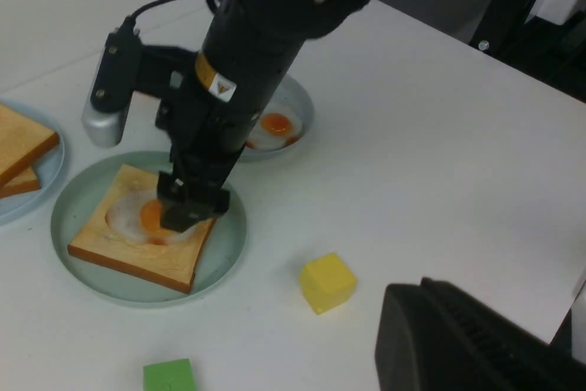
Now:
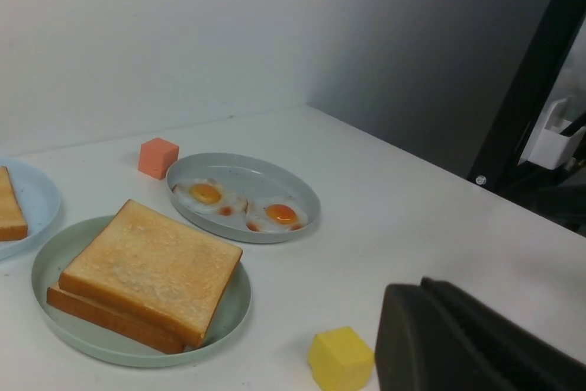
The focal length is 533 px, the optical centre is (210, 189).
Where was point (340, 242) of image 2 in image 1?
[334, 146]
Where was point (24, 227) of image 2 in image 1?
[36, 180]
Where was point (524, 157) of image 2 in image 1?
[533, 13]
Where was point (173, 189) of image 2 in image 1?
hidden
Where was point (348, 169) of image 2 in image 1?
[347, 50]
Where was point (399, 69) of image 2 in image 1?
out of view
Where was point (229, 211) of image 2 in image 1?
hidden
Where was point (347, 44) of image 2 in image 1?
out of view
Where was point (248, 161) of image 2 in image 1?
hidden
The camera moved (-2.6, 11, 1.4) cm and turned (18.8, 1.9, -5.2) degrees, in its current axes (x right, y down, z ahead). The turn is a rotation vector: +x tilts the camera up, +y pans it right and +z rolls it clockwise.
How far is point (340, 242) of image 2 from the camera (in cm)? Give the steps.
In image 1: (334, 146)
Lens distortion: small
Corrected for the turn = (334, 146) rotated by (-18.8, -1.9, 5.2) degrees = (314, 334)
Parallax in y = 334 - 242 = 92 px
Pixels from centre = 334 - 189 = 145 px
Depth = (focal length * move down - pixels from centre * move ahead) / parallax = (533 * 11 - 145 * 1.4) / 92 = (5863 - 203) / 92 = 5660 / 92 = 61.5 cm
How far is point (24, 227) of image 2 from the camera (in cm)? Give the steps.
In image 1: (36, 180)
Lens distortion: small
Corrected for the turn = (36, 180) rotated by (-18.8, -1.9, 5.2) degrees = (1, 343)
Parallax in y = 343 - 227 = 116 px
Pixels from centre = 343 - 189 = 154 px
Depth = (focal length * move down - pixels from centre * move ahead) / parallax = (533 * 11 - 154 * 1.4) / 116 = (5863 - 215.6) / 116 = 5647.4 / 116 = 48.7 cm
